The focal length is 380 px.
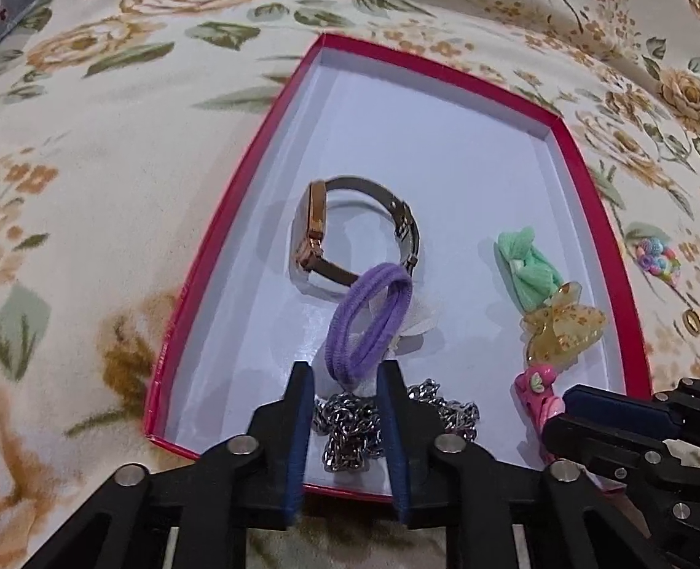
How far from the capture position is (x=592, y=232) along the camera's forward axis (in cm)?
21.2

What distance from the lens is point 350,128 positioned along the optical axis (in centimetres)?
22.6

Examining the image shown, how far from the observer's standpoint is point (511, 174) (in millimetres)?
242

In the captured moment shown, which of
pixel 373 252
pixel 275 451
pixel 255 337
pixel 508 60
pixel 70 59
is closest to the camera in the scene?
pixel 275 451

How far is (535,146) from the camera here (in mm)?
275

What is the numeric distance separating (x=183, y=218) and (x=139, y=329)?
0.06 meters

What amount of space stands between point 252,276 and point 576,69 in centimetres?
54.7

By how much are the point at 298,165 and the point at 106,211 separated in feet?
0.36

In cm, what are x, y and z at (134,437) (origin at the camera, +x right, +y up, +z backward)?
(-8.8, -6.4, -12.8)

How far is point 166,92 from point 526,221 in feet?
0.90

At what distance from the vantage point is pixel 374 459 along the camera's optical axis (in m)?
0.13

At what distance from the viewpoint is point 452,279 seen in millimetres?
181

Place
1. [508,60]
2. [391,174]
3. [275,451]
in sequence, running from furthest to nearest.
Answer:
[508,60] → [391,174] → [275,451]

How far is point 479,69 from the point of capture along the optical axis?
1.149 ft

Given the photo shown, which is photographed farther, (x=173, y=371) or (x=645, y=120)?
(x=645, y=120)

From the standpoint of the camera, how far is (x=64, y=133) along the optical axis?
0.20 meters

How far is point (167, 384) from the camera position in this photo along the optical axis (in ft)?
0.36

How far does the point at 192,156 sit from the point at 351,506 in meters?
0.19

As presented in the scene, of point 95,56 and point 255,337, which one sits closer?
point 255,337

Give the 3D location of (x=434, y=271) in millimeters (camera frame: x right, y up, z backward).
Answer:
(41, 6, -181)

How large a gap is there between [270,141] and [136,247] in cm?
8.7

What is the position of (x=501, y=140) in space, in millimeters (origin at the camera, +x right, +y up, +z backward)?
(118, 112, -264)

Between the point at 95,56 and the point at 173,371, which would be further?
the point at 95,56
